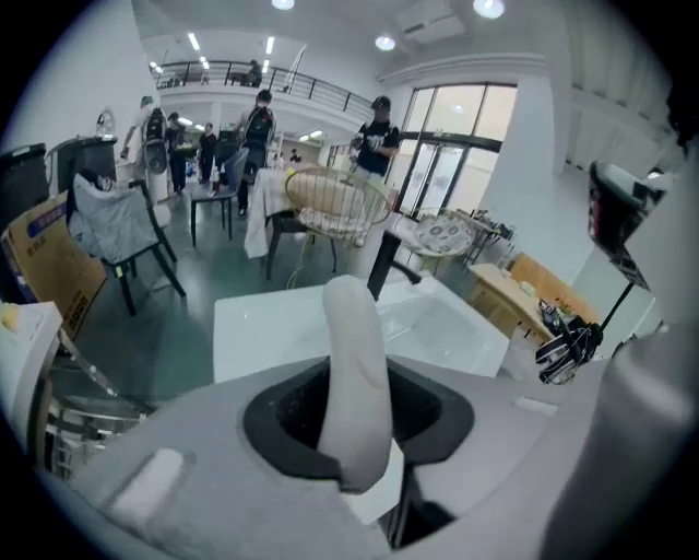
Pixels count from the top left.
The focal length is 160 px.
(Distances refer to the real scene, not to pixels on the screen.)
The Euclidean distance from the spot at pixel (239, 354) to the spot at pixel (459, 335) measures 53.8 centimetres.
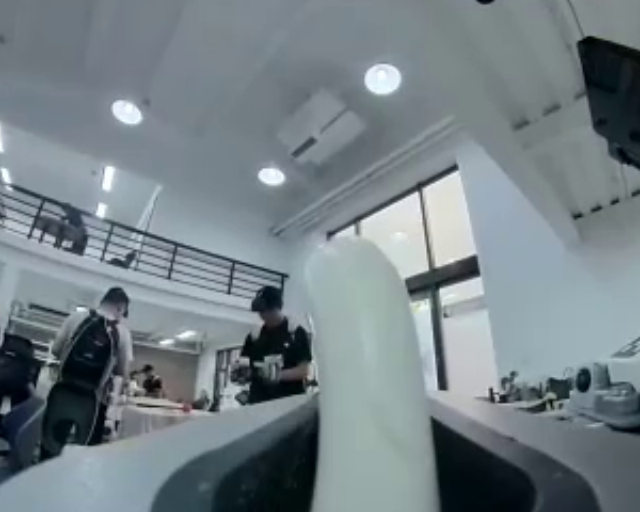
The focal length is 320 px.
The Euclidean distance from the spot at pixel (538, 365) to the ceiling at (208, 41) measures 602.0 centimetres.
